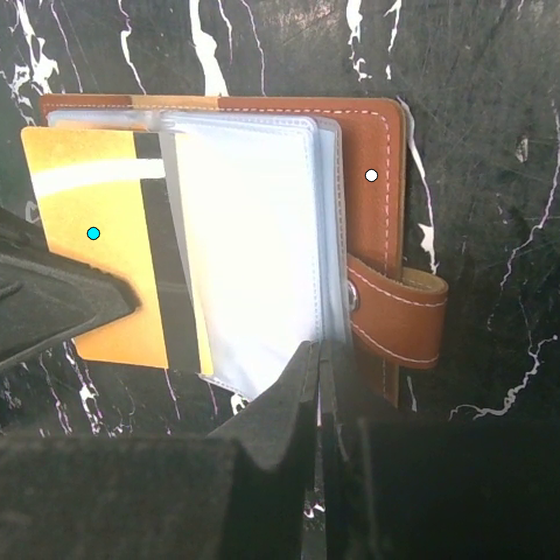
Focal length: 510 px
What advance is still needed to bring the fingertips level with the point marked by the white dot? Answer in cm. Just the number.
1.8

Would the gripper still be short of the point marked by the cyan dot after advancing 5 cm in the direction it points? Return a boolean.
false

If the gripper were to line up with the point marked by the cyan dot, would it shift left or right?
left

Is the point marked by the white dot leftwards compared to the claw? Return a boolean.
false

